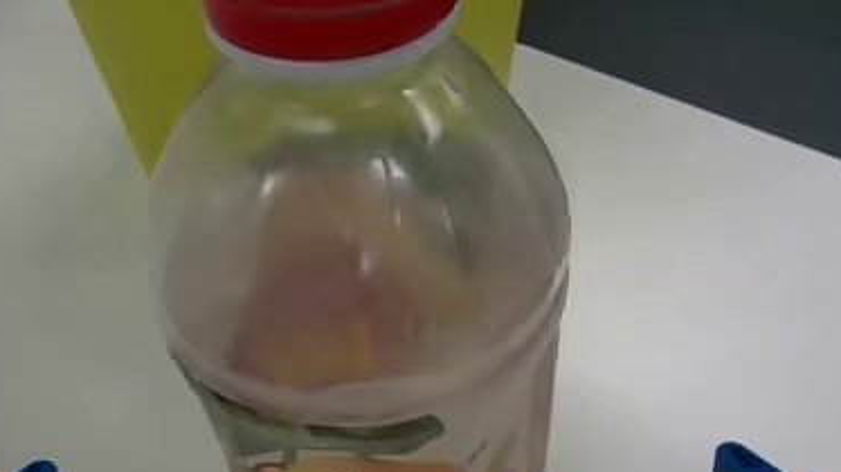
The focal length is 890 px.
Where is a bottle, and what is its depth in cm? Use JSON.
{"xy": [367, 277], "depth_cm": 11.5}
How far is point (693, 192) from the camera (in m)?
0.36
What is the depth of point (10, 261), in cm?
35.1
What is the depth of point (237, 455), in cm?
14.2
